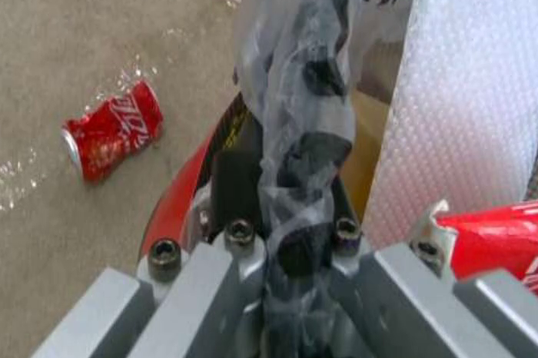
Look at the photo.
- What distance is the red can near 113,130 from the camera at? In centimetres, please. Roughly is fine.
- Estimated at 48 centimetres.
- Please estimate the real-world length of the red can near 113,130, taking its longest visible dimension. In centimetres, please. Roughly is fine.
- 12 centimetres end to end.
